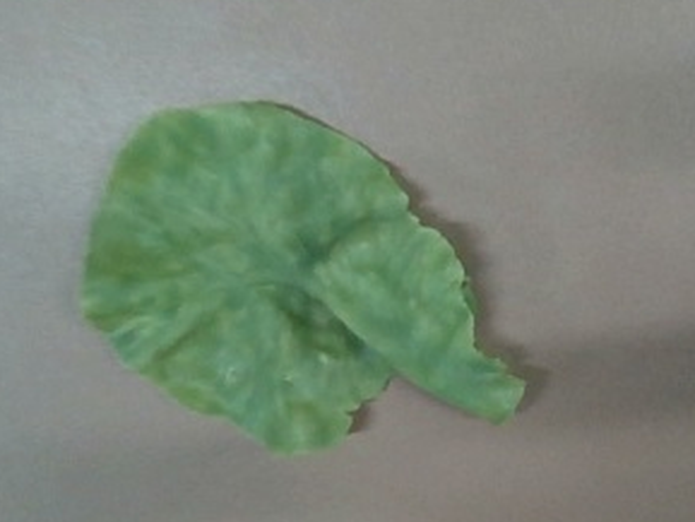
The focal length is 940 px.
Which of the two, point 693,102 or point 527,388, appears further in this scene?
point 527,388

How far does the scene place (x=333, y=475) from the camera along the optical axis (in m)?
0.323

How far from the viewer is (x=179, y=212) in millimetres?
313

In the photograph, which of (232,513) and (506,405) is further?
(232,513)

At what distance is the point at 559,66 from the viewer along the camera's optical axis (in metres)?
0.290

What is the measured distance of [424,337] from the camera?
29.1 cm

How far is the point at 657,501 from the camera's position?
0.304 metres

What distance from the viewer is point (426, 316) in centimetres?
29.1

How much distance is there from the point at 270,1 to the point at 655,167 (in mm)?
132

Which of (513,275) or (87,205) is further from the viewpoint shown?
(87,205)

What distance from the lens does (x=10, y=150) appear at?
0.324m

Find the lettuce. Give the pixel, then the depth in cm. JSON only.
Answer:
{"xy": [284, 275], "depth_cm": 30.7}

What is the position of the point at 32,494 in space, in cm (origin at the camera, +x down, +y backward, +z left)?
(8.2, -34.1, 10.9)

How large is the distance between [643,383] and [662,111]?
3.51 inches

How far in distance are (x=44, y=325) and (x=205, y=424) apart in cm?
6.3

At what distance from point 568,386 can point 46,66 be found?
7.77 inches

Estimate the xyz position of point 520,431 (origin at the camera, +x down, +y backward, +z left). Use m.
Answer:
(0.058, -0.309, -0.059)

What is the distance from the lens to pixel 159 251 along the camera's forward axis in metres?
0.314
